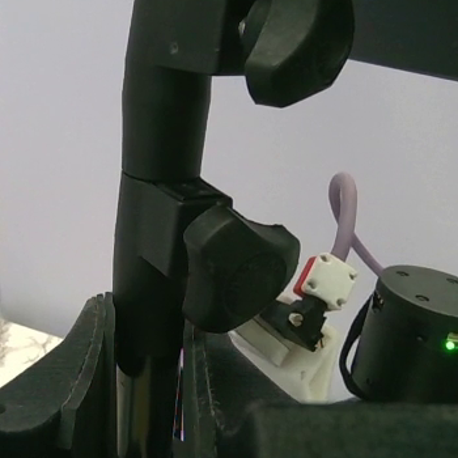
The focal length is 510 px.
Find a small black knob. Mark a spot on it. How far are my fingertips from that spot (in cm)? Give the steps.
Where the fingertips would meet: pixel (156, 313), depth ≈ 14.9 cm
Small black knob: pixel (241, 261), depth ≈ 9.9 cm
Forward = object depth - fingertip depth = 9.9 - 14.9 = -5.0 cm
Right of the fingertips ≈ 1.9 cm
Down from the fingertips ≈ -1.6 cm
Distance = sqrt(forward^2 + right^2 + down^2) = sqrt((-5.0)^2 + 1.9^2 + (-1.6)^2) = 5.6 cm
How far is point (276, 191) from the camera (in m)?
0.636
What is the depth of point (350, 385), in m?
0.268
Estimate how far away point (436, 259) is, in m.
0.594
